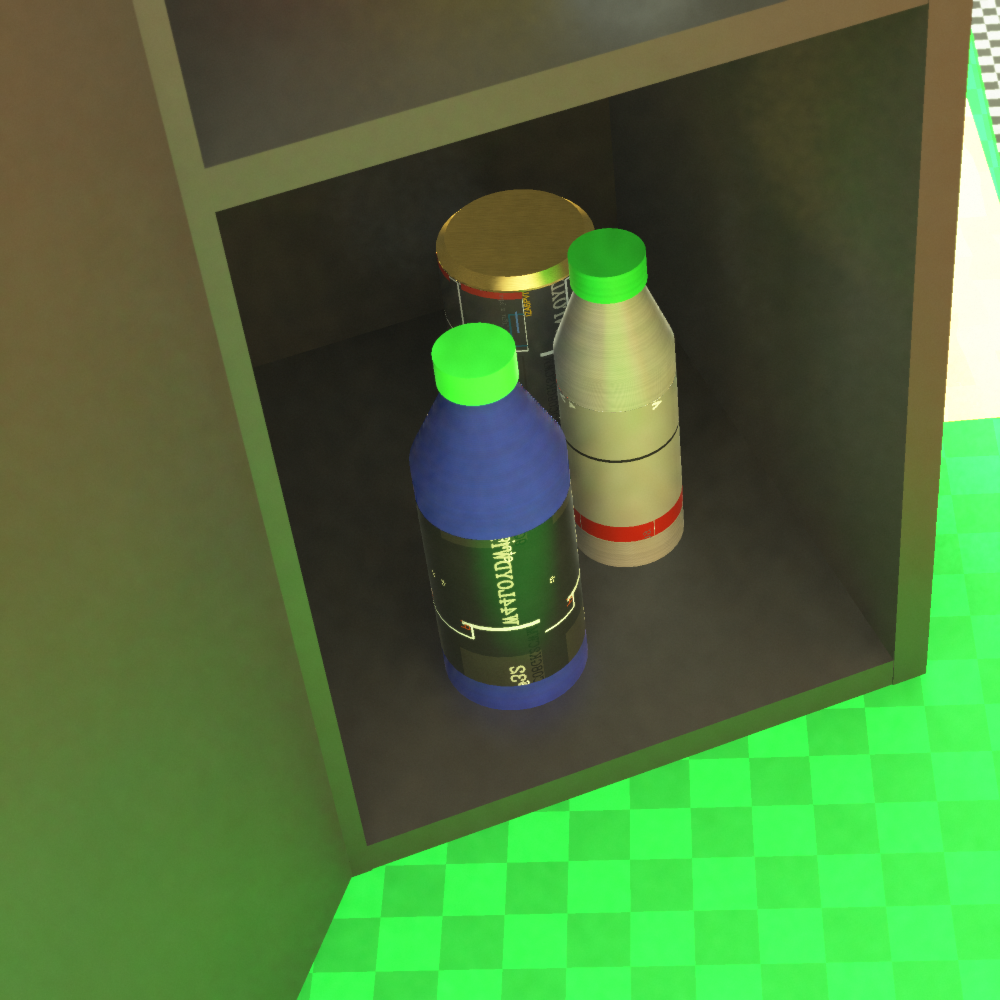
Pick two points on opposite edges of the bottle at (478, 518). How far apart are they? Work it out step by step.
True span ≈ 5.7 cm
Edge pixels: (420, 527), (572, 505)
Apparent span = √((572 − 420)² + (527 − 505)²) = 154 px
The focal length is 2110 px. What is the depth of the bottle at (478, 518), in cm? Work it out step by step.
Depth = focal length × true span / apparent span = 2110 × 5.7 / 154 = 78.1 cm
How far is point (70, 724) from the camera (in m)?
0.571
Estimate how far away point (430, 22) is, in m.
0.623
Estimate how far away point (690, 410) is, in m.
0.959
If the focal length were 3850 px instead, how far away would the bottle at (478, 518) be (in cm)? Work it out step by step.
Depth = focal length × true span / apparent span = 3850 × 5.7 / 154 = 142.5 cm
